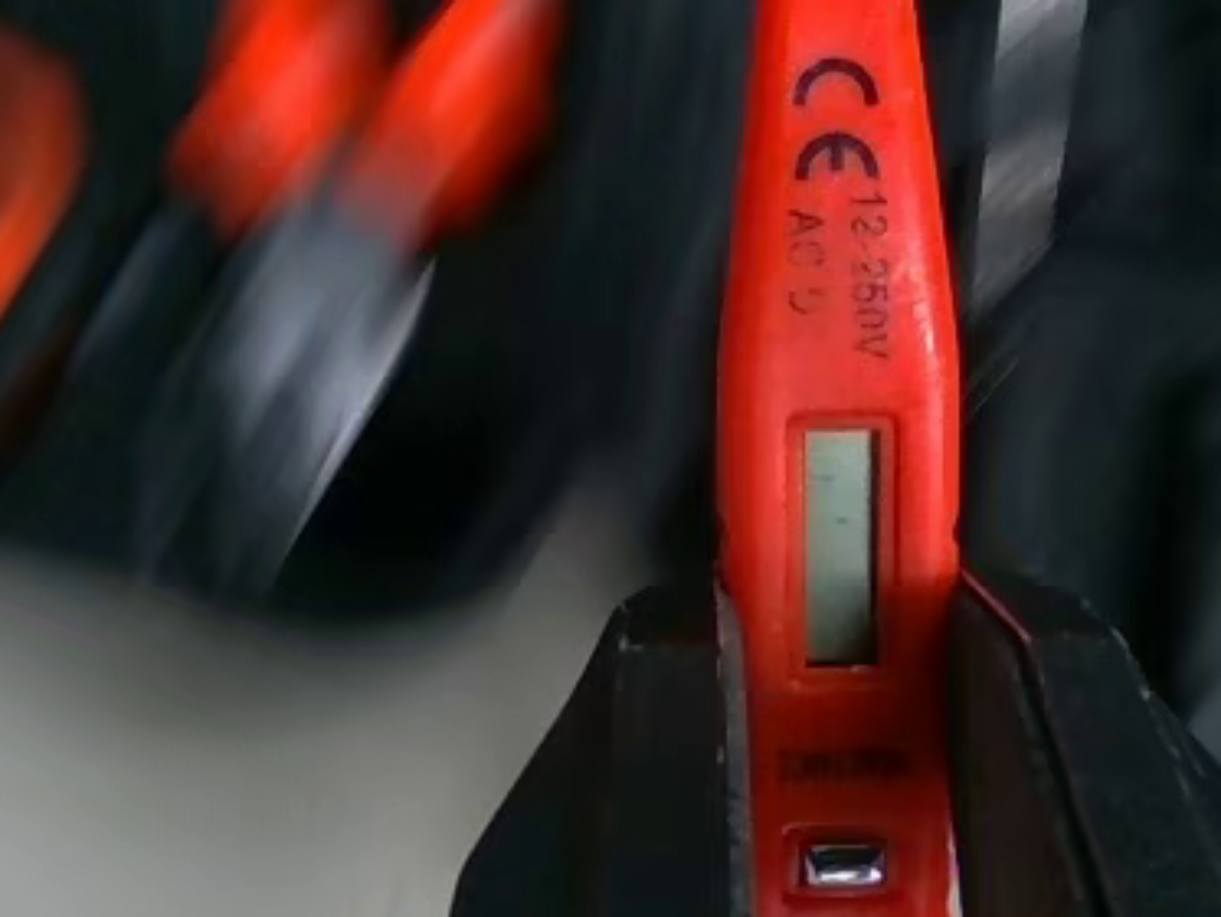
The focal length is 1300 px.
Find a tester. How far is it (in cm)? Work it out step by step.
Location: (829, 535)
Edge pixels: (721, 429), (957, 429)
Size in the image = 957 - 721 = 236 px
Real size ≈ 1.6 cm
Depth = focal length * real size / size in the image = 1300 * 1.6 / 236 = 8.8 cm
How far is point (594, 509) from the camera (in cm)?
15.4
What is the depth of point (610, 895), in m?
0.062
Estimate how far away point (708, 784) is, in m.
0.067
